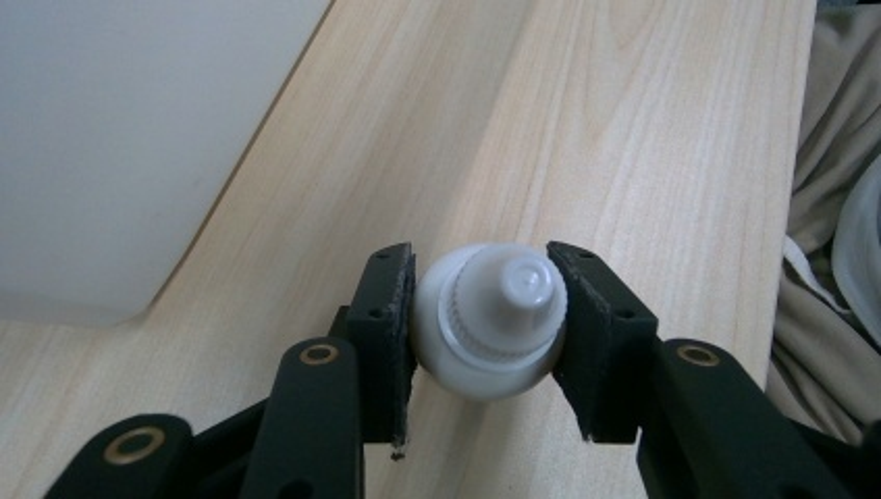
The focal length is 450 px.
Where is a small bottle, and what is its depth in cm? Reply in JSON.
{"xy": [491, 290], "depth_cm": 7.7}
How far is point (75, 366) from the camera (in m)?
0.130
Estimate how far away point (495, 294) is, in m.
0.077
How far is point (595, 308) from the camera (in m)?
0.081
